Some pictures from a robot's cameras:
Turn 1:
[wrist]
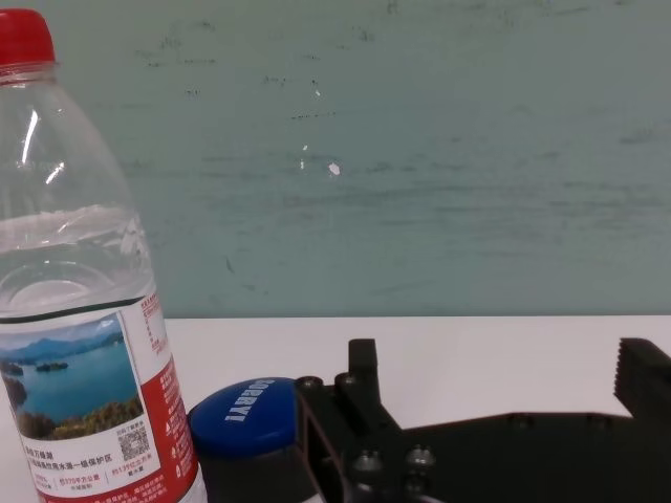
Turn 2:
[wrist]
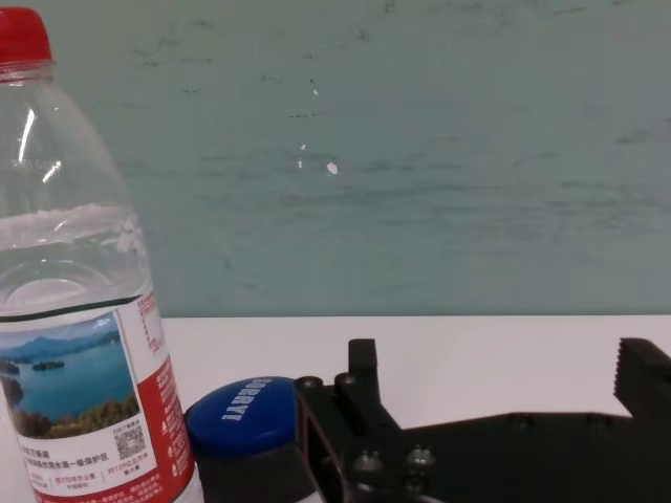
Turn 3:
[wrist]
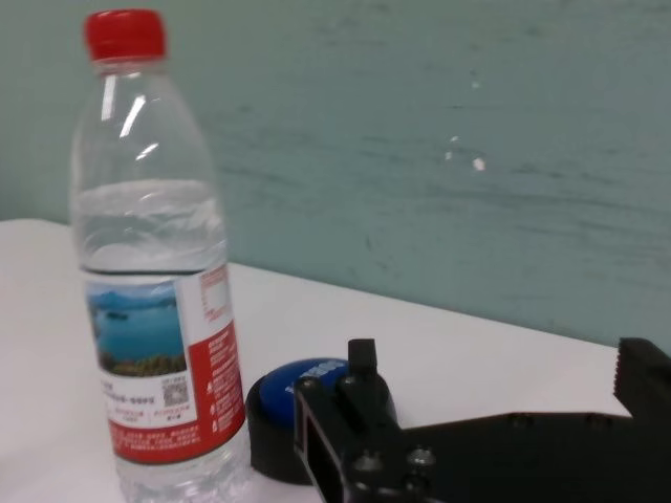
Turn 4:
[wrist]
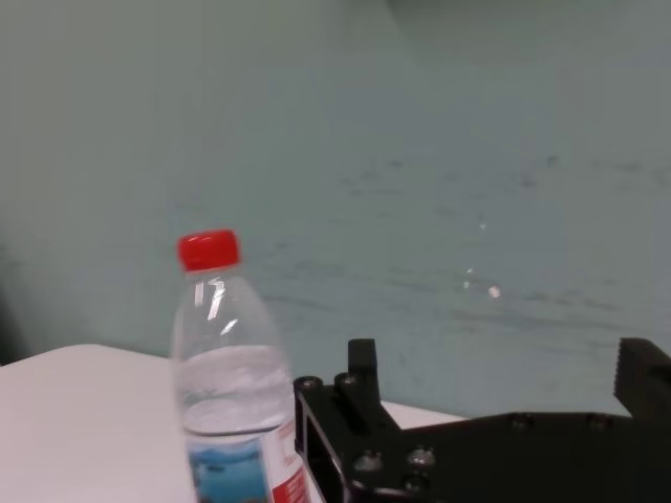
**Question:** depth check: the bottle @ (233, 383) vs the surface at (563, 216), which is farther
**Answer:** surface at (563, 216)

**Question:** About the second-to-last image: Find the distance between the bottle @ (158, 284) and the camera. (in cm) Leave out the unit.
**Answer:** 26.1

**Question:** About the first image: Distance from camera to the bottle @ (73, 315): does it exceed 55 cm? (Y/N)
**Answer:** N.

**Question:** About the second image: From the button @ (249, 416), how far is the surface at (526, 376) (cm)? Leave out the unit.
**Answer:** 17.4

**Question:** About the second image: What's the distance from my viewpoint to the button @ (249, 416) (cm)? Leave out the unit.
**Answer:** 31.1

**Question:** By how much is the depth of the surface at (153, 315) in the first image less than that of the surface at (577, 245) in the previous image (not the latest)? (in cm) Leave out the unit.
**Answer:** 20.9

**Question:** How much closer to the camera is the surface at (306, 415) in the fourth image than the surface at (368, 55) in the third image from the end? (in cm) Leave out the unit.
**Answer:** 31.4

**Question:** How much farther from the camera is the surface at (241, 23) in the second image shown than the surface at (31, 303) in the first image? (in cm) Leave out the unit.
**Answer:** 26.0

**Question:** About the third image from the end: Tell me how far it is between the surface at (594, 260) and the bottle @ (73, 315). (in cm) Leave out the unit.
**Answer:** 36.6

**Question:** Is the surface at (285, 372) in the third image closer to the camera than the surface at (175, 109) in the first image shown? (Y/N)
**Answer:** Y.

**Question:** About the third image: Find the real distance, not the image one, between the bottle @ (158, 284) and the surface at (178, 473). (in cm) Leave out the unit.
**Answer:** 8.9

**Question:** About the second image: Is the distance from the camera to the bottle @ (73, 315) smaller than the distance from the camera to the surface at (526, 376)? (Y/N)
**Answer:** Y.

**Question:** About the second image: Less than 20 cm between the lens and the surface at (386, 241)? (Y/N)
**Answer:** N.

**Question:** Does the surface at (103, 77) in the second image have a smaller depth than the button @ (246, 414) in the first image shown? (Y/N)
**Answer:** N.

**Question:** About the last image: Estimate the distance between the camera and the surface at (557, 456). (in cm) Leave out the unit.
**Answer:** 10.3

